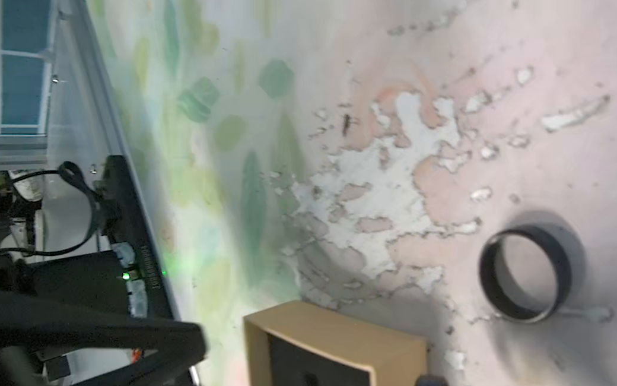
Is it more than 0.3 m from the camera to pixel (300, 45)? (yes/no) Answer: no
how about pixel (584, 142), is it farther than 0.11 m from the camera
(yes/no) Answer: no
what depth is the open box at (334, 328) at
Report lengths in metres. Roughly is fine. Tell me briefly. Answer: Roughly 0.15 m from the viewpoint.
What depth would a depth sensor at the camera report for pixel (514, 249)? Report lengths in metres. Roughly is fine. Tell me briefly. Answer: Depth: 0.10 m.
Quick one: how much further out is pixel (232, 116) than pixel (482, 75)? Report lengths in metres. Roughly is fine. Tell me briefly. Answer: Approximately 0.12 m.
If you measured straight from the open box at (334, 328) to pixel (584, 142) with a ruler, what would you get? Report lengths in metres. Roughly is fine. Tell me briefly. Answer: Straight line: 0.10 m.
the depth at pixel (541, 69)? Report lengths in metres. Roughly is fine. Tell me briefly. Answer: Approximately 0.09 m.
